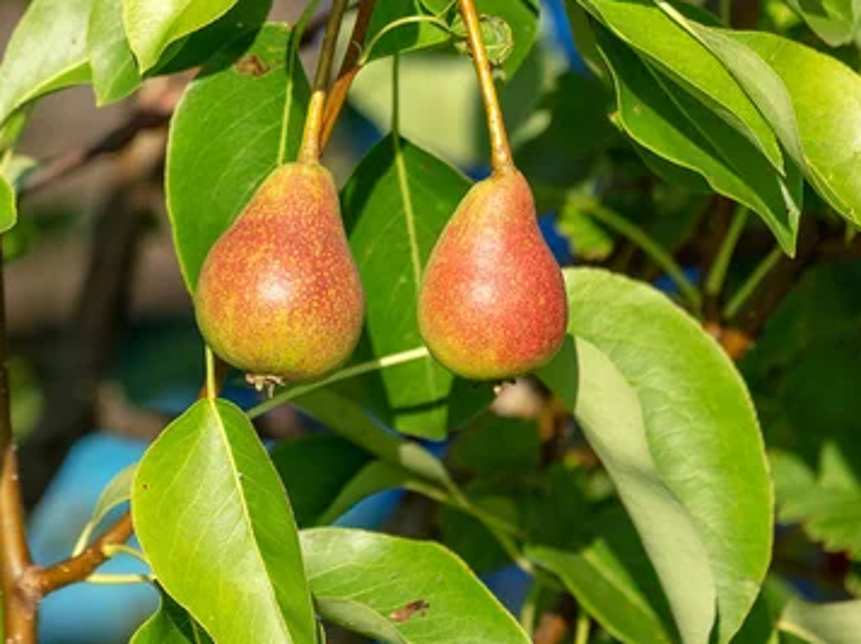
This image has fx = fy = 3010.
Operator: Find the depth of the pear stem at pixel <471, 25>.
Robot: 672 mm
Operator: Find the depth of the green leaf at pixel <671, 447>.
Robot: 756 mm
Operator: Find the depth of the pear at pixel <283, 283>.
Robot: 658 mm
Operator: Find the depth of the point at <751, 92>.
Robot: 678 mm
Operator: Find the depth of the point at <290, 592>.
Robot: 673 mm
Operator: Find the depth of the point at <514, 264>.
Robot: 669 mm
